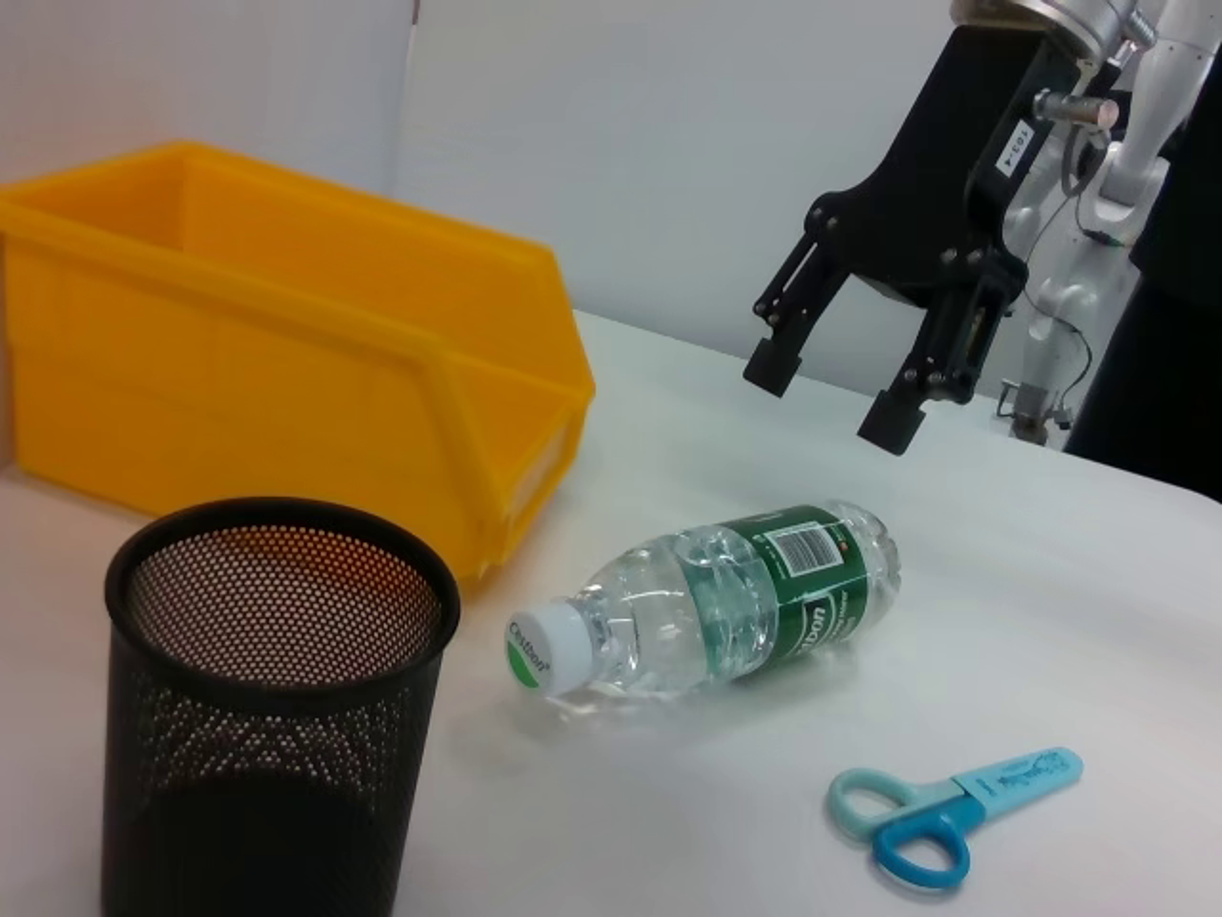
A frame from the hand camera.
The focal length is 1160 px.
Q1. If a curtain were drawn across the photo starting from the right edge, would the pen holder located at x=281, y=629 be hidden before the centre is? Return JSON.
A1. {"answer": "no"}

Q2. Reading the scene left to right like a line of text, which comes first, the scissors or the white cap located at x=548, y=648? Return JSON.
A2. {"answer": "the white cap"}

Q3. Between the claim that the white cap located at x=548, y=648 is further left than the scissors and the claim that the scissors is further left than the white cap located at x=548, y=648, which is correct, the first claim or the second claim? Return JSON.
A3. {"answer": "the first claim"}

